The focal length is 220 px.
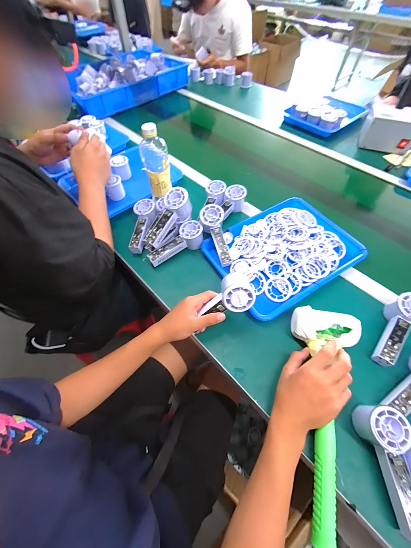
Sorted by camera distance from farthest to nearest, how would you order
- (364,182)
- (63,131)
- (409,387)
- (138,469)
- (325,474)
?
(364,182)
(63,131)
(138,469)
(409,387)
(325,474)

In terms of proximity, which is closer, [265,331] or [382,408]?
[382,408]

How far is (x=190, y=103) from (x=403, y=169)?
3.278ft

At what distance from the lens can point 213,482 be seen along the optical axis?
0.54 meters

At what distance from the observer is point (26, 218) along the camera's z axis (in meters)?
0.33

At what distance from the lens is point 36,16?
0.36 metres

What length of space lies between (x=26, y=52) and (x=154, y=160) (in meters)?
0.27

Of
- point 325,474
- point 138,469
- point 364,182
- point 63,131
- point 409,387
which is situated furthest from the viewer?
point 364,182

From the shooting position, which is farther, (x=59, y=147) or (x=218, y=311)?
(x=59, y=147)

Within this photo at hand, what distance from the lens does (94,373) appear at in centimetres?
40.6

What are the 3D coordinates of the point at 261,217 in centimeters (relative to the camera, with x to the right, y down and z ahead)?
(15.6, -15.7, 62.1)

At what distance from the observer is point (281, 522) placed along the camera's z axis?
0.30m

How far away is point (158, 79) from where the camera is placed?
3.423ft

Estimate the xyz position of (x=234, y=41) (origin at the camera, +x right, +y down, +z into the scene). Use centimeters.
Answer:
(17.2, -140.0, 134.0)

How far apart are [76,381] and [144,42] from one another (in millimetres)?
2082

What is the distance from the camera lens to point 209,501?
51.2 centimetres

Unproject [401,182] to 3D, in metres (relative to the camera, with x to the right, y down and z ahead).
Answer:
(0.663, -0.311, 0.753)

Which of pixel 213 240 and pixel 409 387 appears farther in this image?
pixel 213 240

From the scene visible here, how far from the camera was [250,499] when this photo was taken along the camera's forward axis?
0.32 m

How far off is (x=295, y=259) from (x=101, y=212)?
49.1 cm

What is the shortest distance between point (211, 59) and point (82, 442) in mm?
1784

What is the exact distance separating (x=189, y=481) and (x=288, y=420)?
349mm

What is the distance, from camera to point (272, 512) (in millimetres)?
299
